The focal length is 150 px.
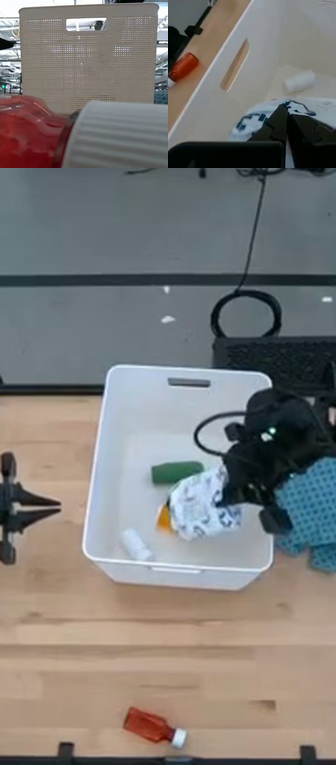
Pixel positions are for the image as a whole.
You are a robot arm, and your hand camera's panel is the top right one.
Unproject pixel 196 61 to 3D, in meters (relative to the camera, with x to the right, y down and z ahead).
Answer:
(-0.155, -0.064, 0.448)

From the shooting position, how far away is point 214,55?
46.6 centimetres

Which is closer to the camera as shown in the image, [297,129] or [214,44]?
[297,129]

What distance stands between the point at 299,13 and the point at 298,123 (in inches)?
8.85

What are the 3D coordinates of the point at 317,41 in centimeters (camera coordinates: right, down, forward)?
(12.2, -8.0, 27.1)

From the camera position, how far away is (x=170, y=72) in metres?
0.47

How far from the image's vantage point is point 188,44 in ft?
1.66

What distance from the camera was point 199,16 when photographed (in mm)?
568

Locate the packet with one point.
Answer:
(326,109)

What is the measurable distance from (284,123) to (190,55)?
0.43 metres

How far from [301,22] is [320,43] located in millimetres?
56

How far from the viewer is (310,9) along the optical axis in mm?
225

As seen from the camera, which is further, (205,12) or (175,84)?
(205,12)

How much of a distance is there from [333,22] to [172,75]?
40.7cm

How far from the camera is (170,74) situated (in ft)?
1.43

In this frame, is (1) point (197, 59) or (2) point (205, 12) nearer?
(1) point (197, 59)

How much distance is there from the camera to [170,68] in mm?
471

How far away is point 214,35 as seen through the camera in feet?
1.65
